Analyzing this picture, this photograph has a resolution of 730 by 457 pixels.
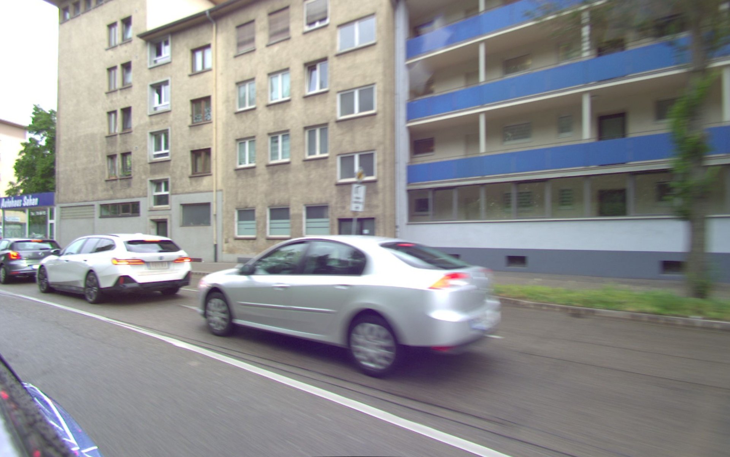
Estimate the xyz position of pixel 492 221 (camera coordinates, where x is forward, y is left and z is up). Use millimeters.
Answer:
(14019, -4936, 215)

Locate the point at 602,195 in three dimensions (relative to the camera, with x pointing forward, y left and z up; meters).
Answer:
(13.60, -8.72, 1.10)

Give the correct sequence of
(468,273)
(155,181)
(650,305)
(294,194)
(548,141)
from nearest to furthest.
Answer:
(468,273), (650,305), (548,141), (294,194), (155,181)

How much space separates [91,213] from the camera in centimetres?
2546

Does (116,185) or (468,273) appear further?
(116,185)

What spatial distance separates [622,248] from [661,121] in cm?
433

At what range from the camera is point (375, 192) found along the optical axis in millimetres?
15349

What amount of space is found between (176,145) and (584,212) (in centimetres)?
2058

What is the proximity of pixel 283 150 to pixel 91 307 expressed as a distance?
11646 mm

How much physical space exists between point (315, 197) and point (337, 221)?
58.9 inches

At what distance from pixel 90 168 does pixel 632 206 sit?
30.1 meters

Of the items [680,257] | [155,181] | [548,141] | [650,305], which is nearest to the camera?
[650,305]

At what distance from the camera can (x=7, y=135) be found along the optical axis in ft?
185

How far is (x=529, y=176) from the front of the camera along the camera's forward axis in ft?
43.5

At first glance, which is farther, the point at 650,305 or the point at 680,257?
the point at 680,257

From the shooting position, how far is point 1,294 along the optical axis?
31.5 feet

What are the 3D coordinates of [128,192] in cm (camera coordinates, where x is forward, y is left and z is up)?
(2346, 1429, 209)

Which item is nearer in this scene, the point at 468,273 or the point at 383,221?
the point at 468,273

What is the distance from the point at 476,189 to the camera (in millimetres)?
15730

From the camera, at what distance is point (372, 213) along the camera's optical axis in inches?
607

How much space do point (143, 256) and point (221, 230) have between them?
1210 cm

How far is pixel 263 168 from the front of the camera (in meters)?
18.5

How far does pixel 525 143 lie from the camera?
14577mm
